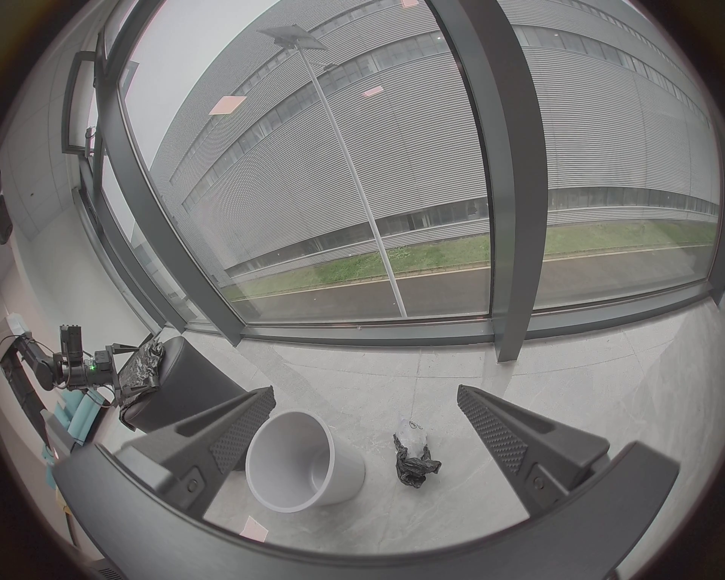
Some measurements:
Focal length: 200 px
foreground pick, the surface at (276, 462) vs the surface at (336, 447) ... The surface at (336, 447)
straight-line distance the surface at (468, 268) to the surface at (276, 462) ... 29.7 in
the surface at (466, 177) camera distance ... 15.5 in
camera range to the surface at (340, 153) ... 17.4 in
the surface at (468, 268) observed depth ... 21.3 in
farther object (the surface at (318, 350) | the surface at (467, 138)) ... The surface at (318, 350)
